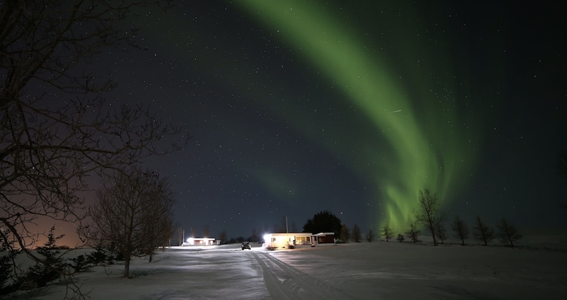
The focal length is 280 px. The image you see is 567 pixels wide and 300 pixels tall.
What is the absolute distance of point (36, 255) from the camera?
33.8 metres

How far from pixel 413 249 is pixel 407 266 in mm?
24225

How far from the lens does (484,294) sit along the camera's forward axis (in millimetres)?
10398

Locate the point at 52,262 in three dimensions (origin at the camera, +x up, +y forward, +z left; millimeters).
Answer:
(-1583, 4012, 3262)

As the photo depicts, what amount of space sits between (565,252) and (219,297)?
3921cm

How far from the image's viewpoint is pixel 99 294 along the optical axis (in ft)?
38.9

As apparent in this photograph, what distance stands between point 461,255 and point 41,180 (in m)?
38.9

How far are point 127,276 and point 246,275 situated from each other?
7583mm

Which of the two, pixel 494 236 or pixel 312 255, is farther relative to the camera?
pixel 494 236

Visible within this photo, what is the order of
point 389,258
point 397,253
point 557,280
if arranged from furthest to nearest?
point 397,253 → point 389,258 → point 557,280

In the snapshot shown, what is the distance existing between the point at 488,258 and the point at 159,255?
4373 centimetres

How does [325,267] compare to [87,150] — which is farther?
[325,267]

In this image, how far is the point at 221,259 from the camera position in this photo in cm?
3328

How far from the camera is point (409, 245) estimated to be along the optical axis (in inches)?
2018

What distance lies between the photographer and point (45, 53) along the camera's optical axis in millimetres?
3209

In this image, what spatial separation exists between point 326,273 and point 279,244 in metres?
51.1

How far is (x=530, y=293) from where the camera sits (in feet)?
35.8

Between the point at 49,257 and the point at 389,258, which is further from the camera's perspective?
the point at 389,258

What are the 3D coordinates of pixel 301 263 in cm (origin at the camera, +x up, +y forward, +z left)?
(-974, 2433, -156)

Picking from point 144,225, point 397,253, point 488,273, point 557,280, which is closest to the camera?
point 557,280

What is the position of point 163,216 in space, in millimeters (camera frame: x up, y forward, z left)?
(-6128, 26078, 11030)

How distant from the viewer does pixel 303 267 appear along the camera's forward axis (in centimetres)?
2077

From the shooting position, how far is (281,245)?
6619 centimetres
